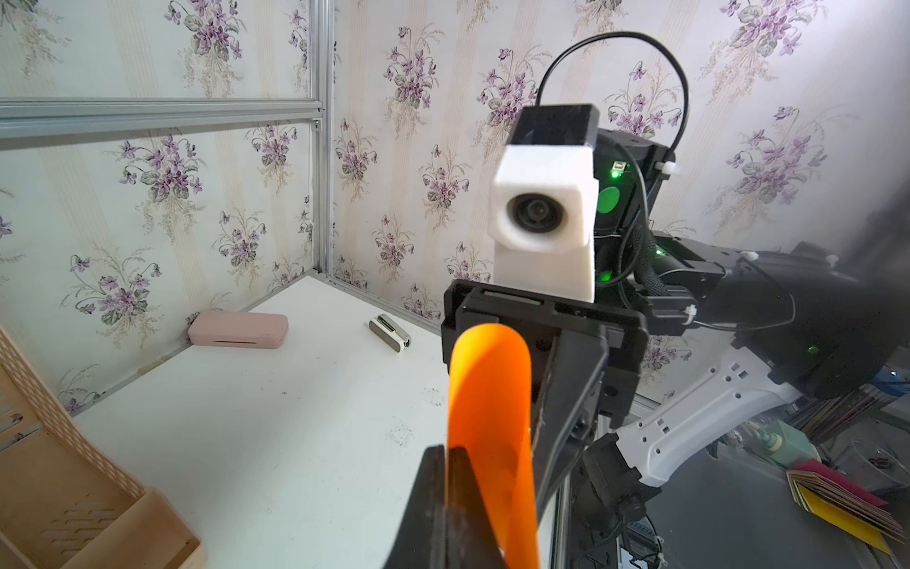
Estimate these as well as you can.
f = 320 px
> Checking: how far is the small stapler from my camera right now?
71.6 centimetres
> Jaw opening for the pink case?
7.0 centimetres
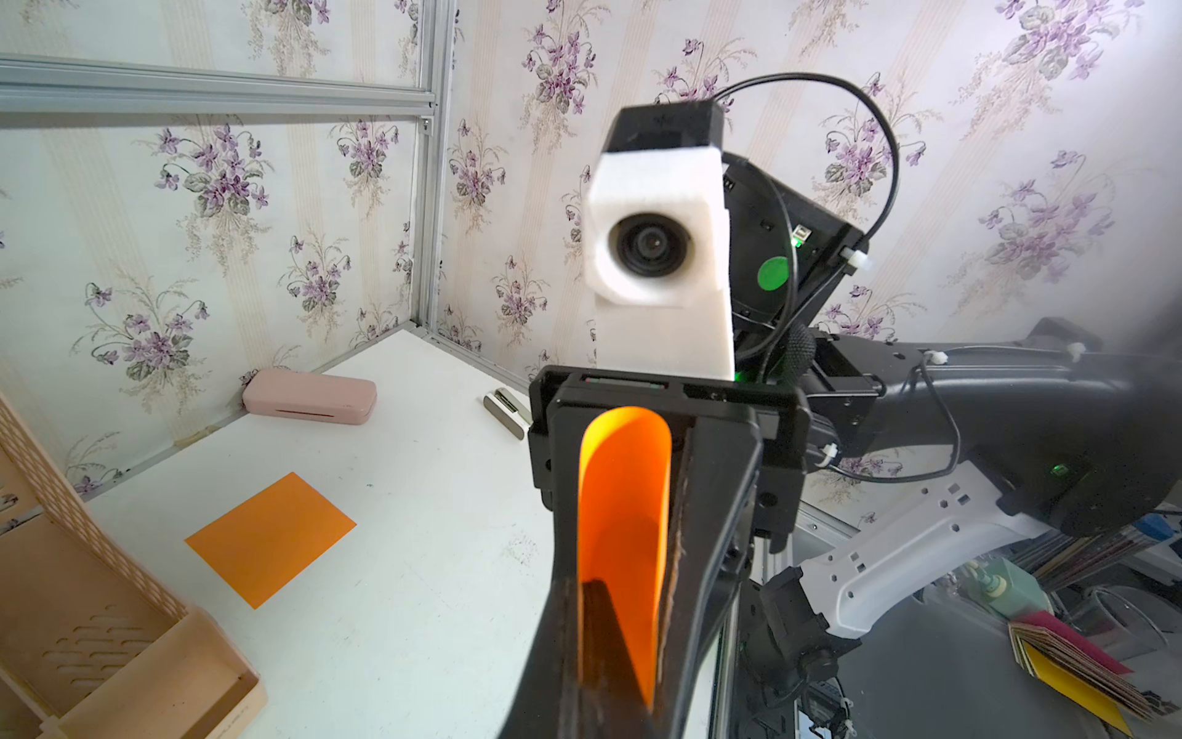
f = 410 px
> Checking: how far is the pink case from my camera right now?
61.4 centimetres
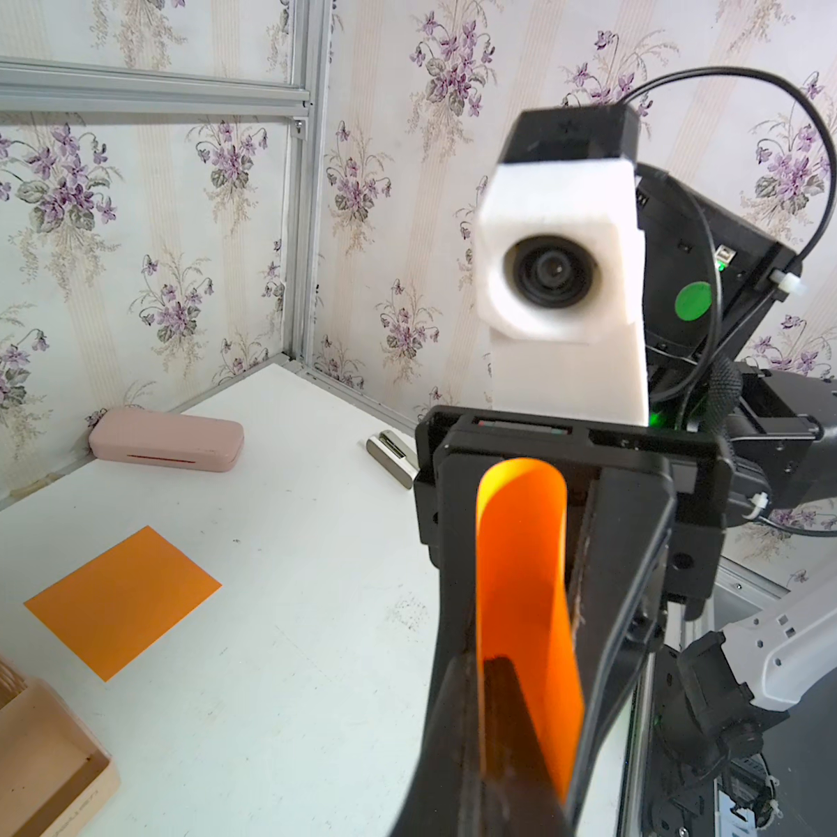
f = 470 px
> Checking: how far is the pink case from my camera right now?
60.7 centimetres
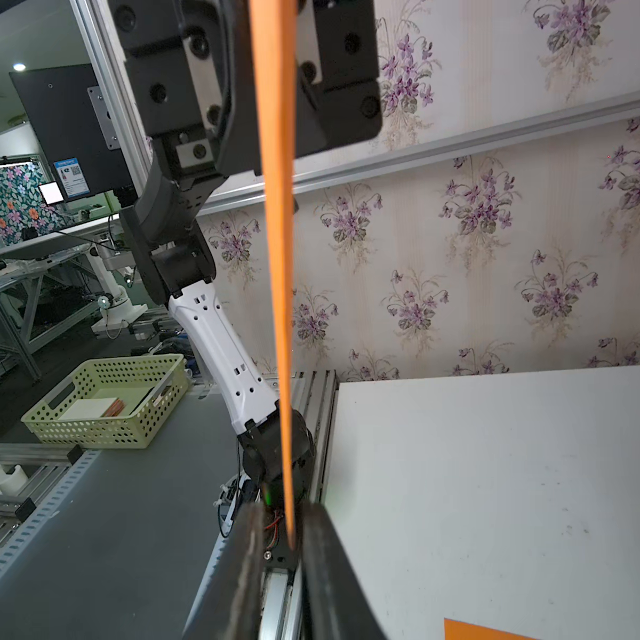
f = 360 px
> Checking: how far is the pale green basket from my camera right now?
73.8 centimetres
